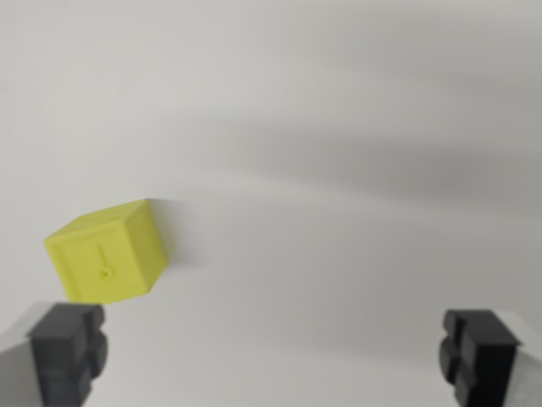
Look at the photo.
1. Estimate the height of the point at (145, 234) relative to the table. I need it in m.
0.024
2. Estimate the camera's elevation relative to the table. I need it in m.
0.313
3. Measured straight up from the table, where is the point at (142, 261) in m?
0.043
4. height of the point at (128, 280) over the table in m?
0.050
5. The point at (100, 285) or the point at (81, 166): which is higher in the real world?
point at (100, 285)
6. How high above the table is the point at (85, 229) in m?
0.046
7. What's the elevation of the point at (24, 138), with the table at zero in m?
0.000
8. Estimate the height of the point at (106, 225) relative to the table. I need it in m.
0.048
